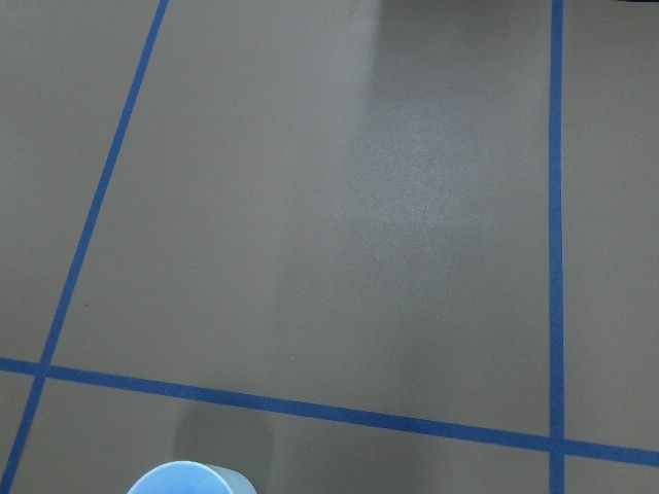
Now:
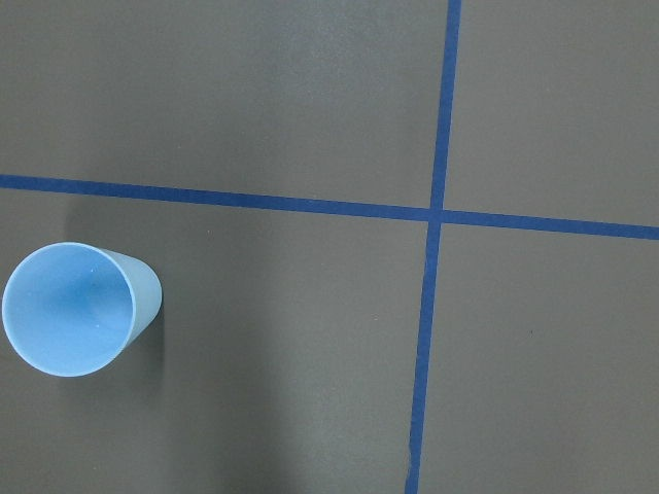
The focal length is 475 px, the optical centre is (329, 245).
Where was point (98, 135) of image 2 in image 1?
[219, 344]
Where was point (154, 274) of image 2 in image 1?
[255, 492]
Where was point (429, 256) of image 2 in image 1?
out of view
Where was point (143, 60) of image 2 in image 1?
[267, 278]
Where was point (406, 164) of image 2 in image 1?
[519, 385]
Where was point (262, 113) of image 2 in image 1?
[371, 329]
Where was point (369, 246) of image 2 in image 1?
[483, 476]
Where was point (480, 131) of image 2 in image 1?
[596, 353]
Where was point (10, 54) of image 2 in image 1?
[156, 271]
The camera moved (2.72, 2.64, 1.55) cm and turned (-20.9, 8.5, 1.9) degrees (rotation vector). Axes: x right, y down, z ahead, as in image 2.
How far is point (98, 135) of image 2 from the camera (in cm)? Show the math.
In image 1: (219, 344)
Lens distortion: small
Corrected for the turn = (219, 344) rotated by (20.9, -8.5, -1.9) degrees = (143, 174)
Shift in x = 143 - 98 = 45 px
Pixels from centre = 143 - 329 = -186 px
Depth = (focal length · move right - pixels from centre · move ahead) / shift = (475 · 2.72 - (-186) · 1.55) / 45 = (1292 - (-288.3)) / 45 = 1580.3 / 45 = 35.1 cm
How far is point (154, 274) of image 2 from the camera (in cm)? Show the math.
In image 1: (255, 492)
Lens distortion: small
Corrected for the turn = (255, 492) rotated by (20.9, -8.5, -1.9) degrees = (197, 307)
Shift in x = 197 - 154 = 43 px
Pixels from centre = 197 - 329 = -132 px
Depth = (focal length · move right - pixels from centre · move ahead) / shift = (475 · 2.72 - (-132) · 1.55) / 43 = (1292 - (-204.6)) / 43 = 1496.6 / 43 = 34.8 cm
